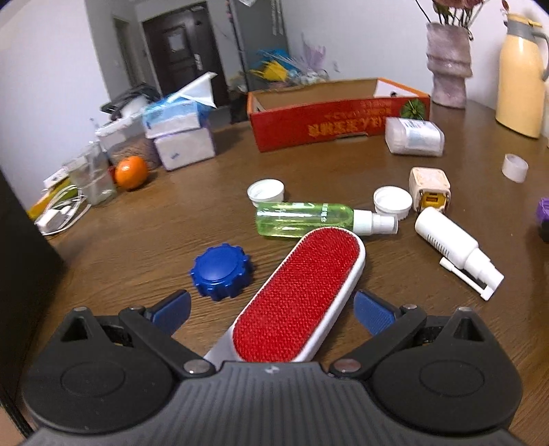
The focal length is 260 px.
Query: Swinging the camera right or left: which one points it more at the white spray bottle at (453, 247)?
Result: right
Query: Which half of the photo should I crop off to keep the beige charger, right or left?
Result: left
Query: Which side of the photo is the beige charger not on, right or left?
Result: left
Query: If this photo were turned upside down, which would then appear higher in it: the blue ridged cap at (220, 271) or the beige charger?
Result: the blue ridged cap
